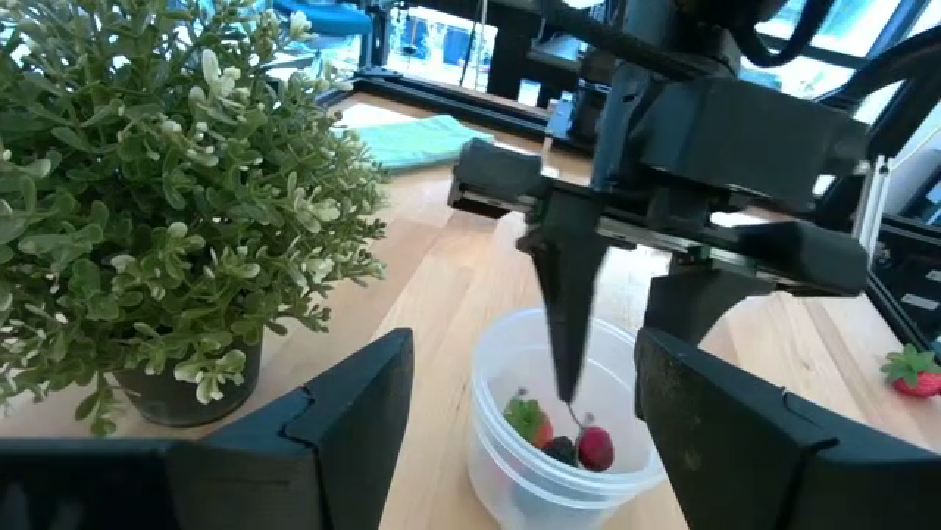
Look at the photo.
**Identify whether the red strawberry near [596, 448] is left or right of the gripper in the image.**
right

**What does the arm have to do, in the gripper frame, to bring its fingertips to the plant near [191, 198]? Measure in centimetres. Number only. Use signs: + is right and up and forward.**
(-10.8, 2.3, 6.4)

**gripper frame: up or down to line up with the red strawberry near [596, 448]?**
down

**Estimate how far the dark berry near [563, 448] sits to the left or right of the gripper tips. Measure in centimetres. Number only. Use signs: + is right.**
3.7

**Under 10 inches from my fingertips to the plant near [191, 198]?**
yes

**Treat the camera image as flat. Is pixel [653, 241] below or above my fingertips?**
above

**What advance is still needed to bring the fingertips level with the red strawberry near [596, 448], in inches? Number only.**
4.5

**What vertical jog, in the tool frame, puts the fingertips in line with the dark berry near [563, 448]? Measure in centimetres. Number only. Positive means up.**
-12.1

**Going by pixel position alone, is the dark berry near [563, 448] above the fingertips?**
no

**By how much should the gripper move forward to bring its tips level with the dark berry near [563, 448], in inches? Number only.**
4.4

